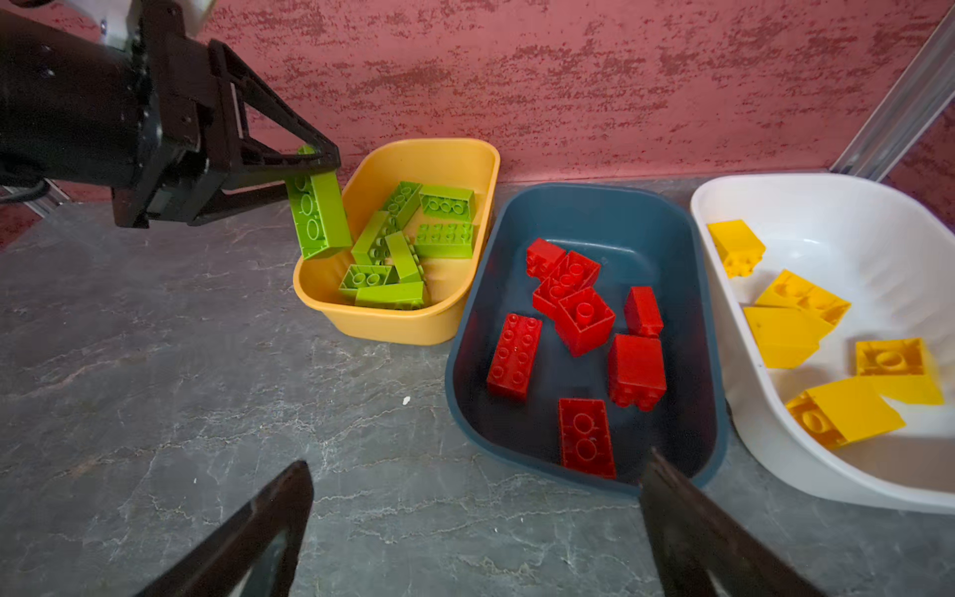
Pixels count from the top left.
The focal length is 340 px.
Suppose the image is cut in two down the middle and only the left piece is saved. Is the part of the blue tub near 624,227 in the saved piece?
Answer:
no
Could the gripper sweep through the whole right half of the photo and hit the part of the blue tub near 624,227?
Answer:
yes
